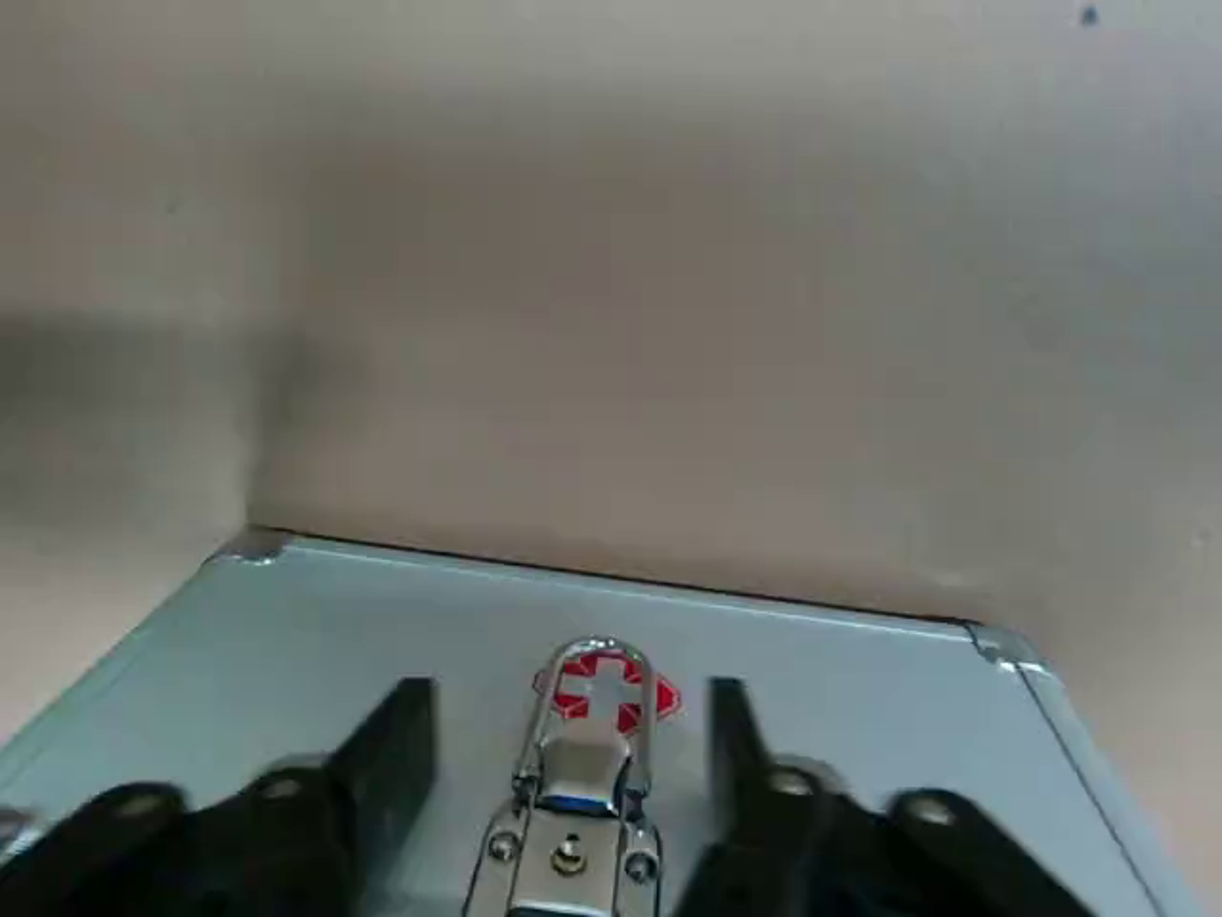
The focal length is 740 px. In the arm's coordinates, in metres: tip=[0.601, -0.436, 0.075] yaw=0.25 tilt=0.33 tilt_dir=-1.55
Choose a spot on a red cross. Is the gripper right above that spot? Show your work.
Red cross: pixel (602, 696)
Going straight down, the gripper lands at: (575, 709)
Offset right in the picture ≈ 0.005 m
Offset up in the picture ≈ -0.006 m
Picture right, in the arm's axes = (cos(yaw), sin(yaw)) = (cos(0.25), sin(0.25)) = (0.969, 0.247)
Picture up, in the arm's axes = (-sin(yaw), cos(yaw)) = (-0.247, 0.969)
Move = offset right × picture right + offset up × picture up = 0.005 × (0.969, 0.247) + (-0.006) × (-0.247, 0.969) = (0.006, -0.005) m
New position = tip + move = (0.601, -0.436) + (0.006, -0.005) = (0.607, -0.441) m
Distance to move = √(0.006² + (-0.005)²) = 0.008 m
Lined up (within 0.02 m)? 0.008 < 0.02, so yes
